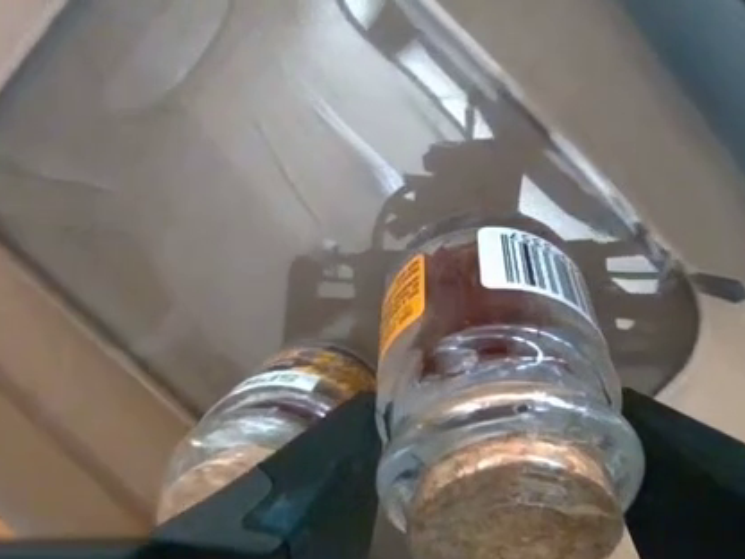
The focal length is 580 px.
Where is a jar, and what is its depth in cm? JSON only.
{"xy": [509, 477], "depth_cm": 7.7}
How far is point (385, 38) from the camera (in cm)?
14.4
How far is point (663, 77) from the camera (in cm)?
14.2
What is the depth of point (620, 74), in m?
0.142
